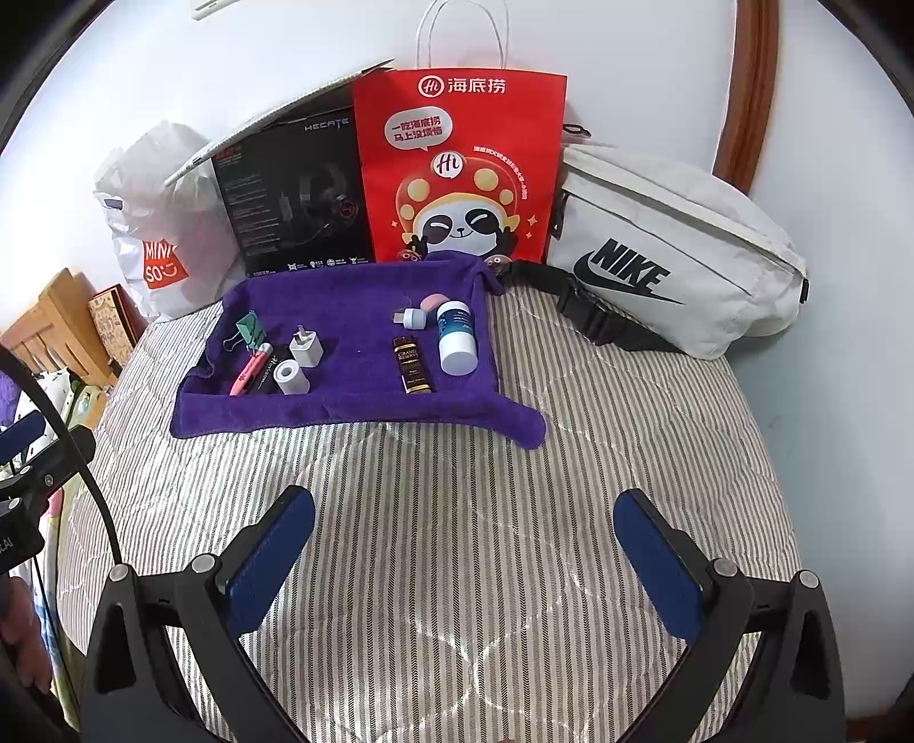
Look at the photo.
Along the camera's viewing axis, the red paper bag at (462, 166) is 0.342 metres out.
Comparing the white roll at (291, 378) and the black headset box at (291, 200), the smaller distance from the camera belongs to the white roll.
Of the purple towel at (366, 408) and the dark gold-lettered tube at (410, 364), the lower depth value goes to the purple towel.
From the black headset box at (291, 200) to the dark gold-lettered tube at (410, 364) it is 0.282 metres.
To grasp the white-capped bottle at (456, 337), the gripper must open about 0.034 metres.
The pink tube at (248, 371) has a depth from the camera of 0.335 metres.
